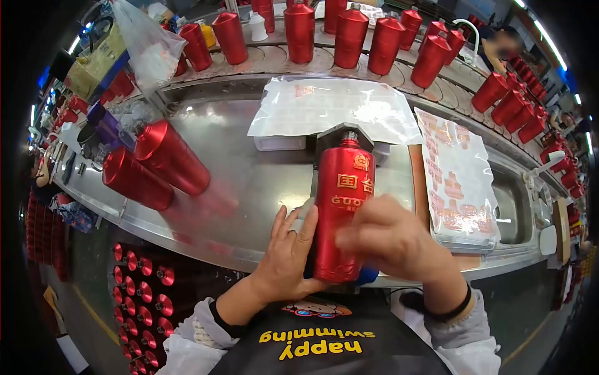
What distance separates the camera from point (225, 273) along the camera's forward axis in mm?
649

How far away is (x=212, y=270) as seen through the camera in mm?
617

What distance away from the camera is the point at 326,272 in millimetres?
241

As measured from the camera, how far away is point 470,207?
37.2 centimetres

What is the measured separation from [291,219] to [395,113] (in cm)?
31.6

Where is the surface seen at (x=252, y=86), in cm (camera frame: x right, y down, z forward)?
(-16.2, -31.6, 46.6)

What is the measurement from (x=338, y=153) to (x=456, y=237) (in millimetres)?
339

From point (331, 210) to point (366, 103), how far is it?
0.281 metres

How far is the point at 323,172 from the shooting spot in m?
0.270

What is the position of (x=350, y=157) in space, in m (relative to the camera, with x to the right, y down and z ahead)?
(0.053, -0.052, 0.243)

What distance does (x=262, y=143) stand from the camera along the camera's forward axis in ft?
1.254

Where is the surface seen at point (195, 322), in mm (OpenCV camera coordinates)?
(-183, 203, 220)

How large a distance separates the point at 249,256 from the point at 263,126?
0.800 ft

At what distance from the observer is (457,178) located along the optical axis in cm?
39.6

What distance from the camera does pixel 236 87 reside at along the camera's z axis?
1.546 ft

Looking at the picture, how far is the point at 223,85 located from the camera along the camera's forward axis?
1.527 feet
